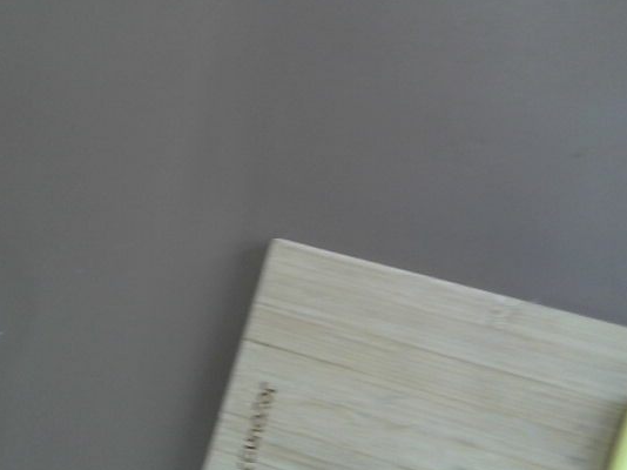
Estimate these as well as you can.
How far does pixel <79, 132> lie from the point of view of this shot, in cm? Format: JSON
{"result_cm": 37.9}

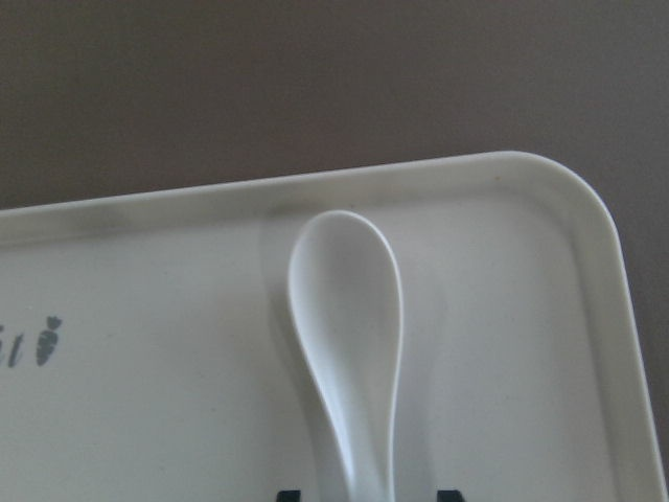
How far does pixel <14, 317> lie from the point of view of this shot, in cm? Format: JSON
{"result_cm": 17.2}

